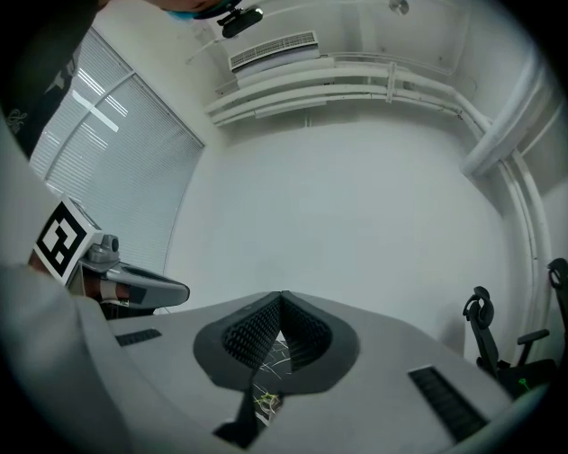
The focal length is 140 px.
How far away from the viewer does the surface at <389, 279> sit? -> 72.3 cm
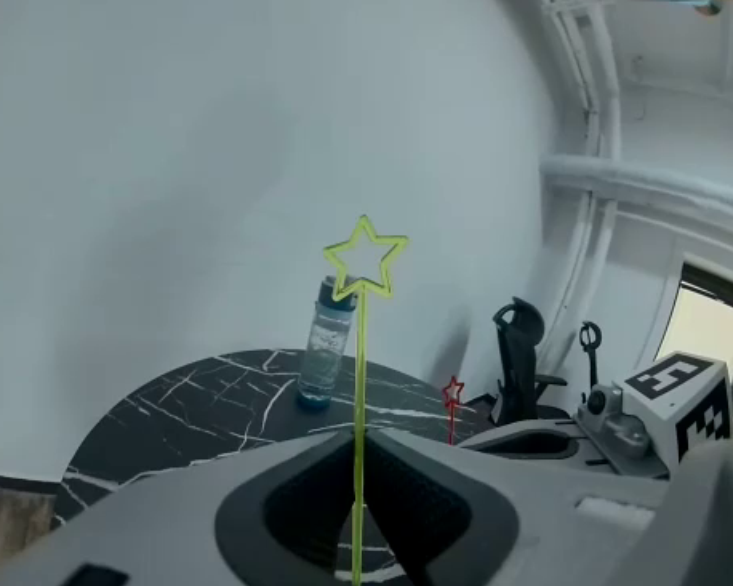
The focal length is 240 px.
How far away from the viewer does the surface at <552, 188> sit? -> 160.6 cm
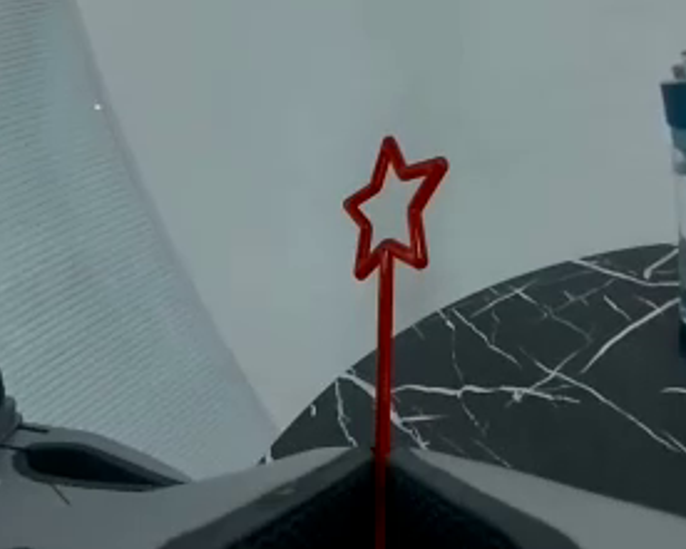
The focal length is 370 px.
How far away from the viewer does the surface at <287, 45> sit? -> 68.0 cm
